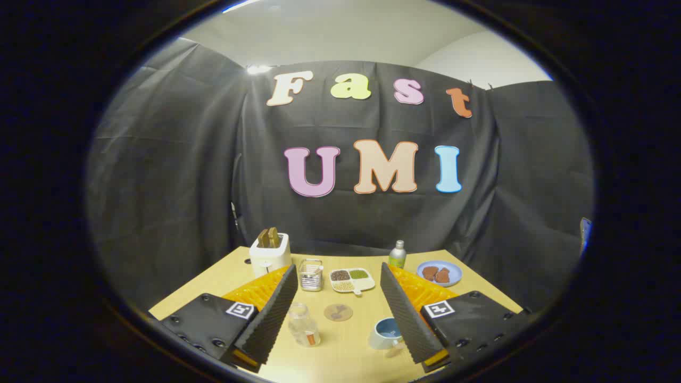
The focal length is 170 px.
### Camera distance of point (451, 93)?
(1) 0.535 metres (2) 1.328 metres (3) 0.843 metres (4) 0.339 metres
(3)

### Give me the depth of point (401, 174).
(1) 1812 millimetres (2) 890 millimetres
(2)

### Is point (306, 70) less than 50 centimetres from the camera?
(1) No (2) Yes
(1)

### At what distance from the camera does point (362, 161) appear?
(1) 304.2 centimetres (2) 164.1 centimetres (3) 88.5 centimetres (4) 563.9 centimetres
(3)

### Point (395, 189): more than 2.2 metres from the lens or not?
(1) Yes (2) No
(2)

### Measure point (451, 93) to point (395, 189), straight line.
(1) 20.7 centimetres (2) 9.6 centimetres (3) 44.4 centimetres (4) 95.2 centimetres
(4)

